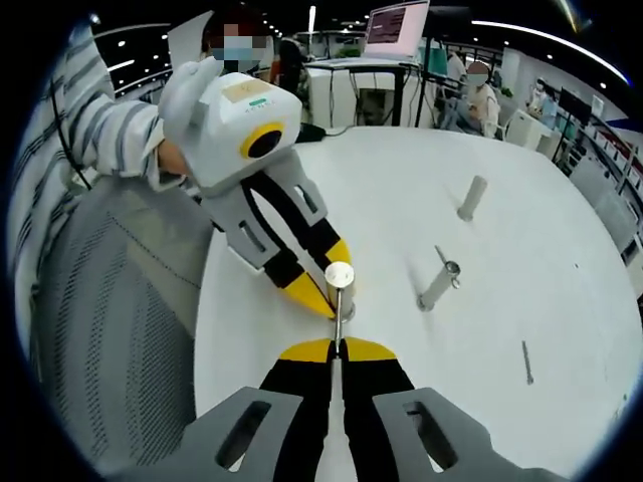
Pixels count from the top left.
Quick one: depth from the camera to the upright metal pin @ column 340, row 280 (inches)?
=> 5.2
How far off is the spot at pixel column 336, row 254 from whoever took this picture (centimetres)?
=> 16.5
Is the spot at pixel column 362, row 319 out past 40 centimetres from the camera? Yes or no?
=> no
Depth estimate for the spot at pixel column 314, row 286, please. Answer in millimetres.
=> 149
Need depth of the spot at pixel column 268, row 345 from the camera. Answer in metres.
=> 0.164
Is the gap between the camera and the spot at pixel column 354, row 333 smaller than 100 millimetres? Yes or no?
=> no
